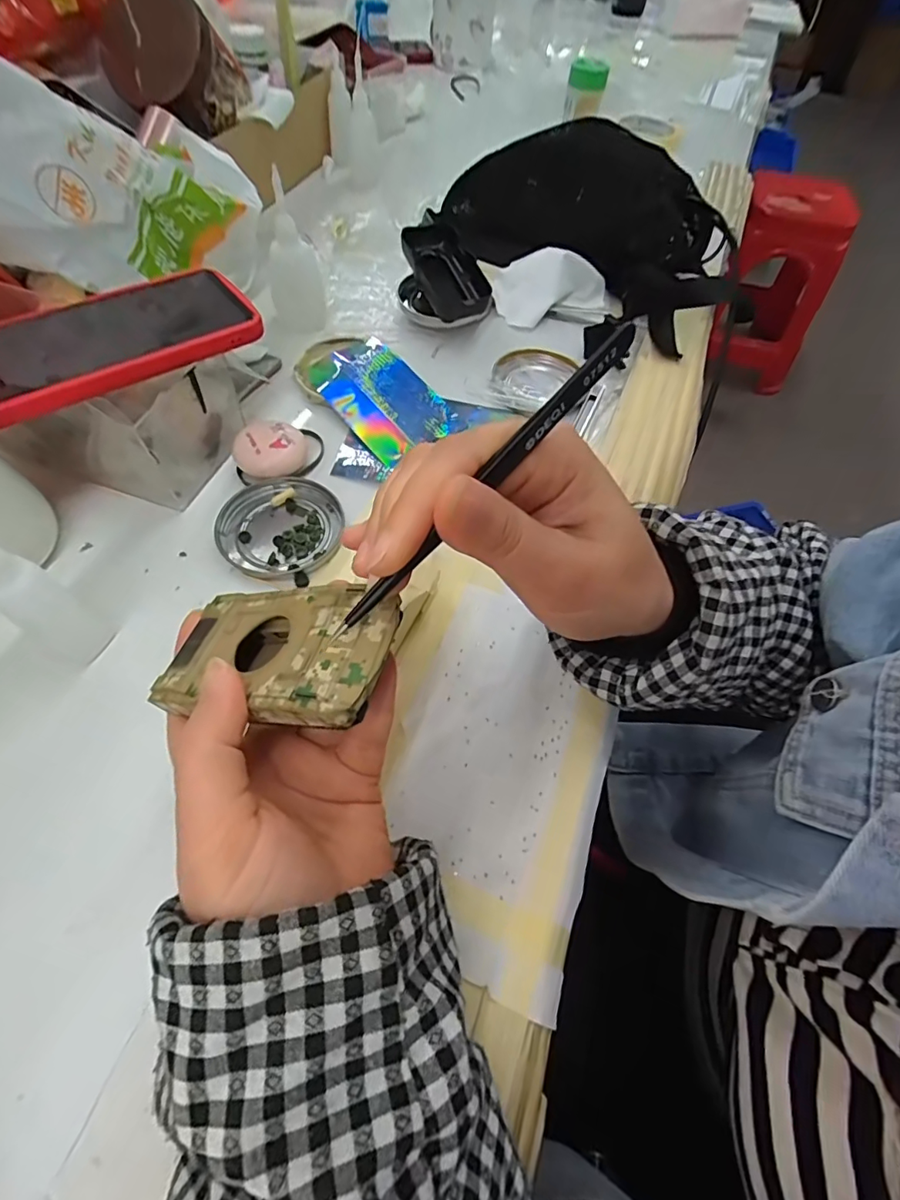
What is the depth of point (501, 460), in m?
0.154
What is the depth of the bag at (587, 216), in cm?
49.6
